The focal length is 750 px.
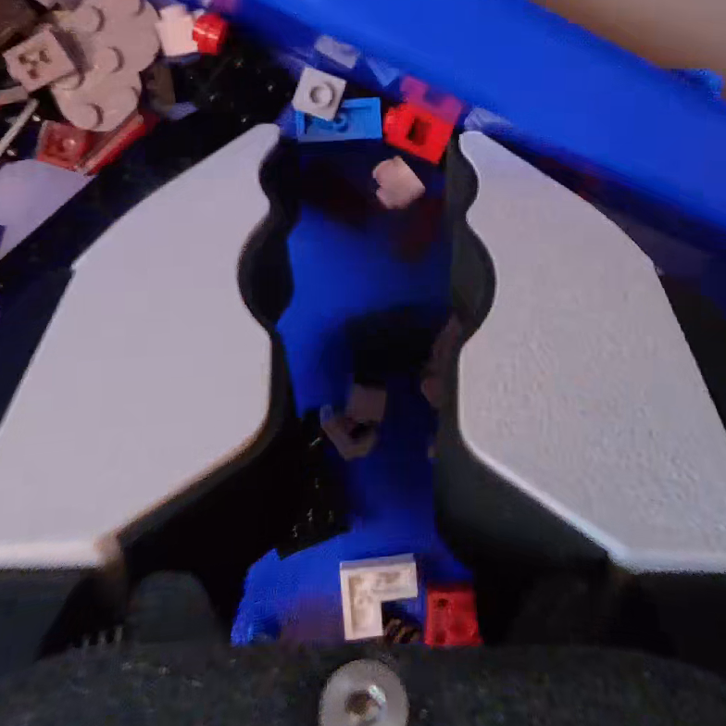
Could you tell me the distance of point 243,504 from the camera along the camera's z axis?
0.243 feet

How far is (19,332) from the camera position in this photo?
0.085 m

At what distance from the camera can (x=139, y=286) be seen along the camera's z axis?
90 millimetres

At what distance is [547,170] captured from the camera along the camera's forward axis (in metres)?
0.119

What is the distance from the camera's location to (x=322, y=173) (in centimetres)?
14.7

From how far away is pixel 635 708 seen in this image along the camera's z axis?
55mm

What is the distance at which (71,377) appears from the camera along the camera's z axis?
0.080 meters

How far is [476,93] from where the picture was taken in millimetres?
97

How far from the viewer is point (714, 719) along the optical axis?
0.181ft
